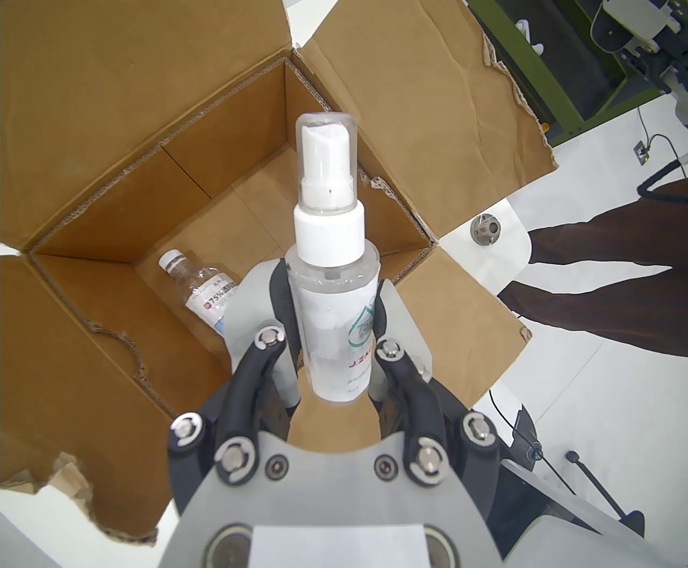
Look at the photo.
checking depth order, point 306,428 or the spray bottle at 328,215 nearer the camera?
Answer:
the spray bottle at 328,215
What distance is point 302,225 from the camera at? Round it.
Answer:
9 centimeters
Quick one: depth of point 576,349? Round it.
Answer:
126 centimeters
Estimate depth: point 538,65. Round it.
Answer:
63 centimeters
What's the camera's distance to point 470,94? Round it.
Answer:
20 centimeters
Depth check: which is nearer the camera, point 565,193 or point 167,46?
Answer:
point 167,46
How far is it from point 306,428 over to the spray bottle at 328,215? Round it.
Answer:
20 centimeters
